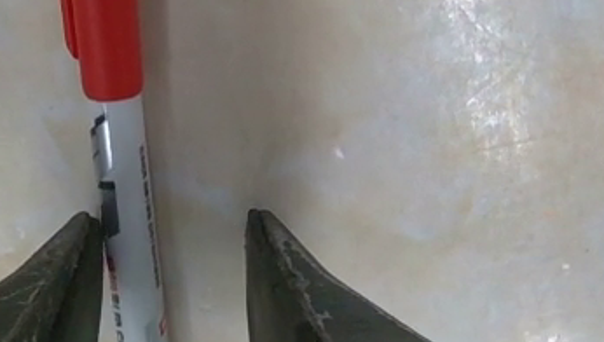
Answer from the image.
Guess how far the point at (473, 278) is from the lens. 15.9 cm.
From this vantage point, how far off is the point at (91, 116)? 14.0 cm.
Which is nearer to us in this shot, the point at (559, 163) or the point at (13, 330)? The point at (13, 330).
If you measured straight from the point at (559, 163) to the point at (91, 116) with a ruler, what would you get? 8.9 cm.
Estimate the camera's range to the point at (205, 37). 13.5 cm.
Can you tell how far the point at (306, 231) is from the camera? 15.3 cm.
